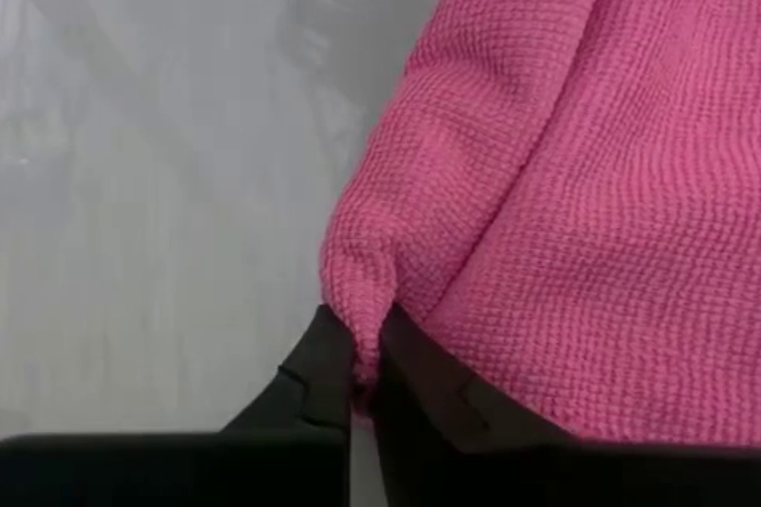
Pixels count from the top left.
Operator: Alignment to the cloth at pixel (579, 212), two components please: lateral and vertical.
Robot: 4.4 cm to the right / 2.3 cm up
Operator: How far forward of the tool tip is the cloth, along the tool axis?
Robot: About 0.6 cm
